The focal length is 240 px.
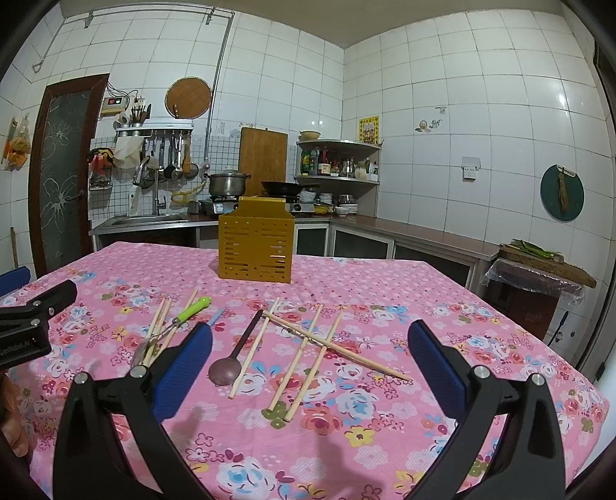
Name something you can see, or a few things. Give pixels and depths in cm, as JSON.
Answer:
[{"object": "yellow holder", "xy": [256, 246], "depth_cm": 46.1}, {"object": "pink flowery tablecloth", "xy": [385, 292], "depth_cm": 46.7}]

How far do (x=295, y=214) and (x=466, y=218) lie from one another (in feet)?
3.989

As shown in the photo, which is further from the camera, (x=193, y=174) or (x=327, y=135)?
(x=327, y=135)

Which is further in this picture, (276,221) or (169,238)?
(169,238)

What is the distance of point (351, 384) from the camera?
220 millimetres

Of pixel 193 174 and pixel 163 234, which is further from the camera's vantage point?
pixel 193 174

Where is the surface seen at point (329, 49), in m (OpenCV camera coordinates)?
(0.225, -2.247, 1.899)

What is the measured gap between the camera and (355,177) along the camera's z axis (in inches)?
75.30

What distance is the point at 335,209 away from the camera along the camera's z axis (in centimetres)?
198.5

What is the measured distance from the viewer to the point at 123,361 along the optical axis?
0.187 metres

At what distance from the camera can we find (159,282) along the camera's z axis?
1.325 feet

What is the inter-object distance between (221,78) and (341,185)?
4.846 feet

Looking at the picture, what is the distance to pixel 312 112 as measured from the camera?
2.013 metres

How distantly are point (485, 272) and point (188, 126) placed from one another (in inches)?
79.29

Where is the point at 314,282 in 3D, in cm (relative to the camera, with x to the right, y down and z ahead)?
(1.1, 6.1, 48.4)

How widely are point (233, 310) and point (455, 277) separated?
1.061 meters

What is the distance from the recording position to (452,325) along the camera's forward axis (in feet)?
1.087

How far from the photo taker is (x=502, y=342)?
267 mm
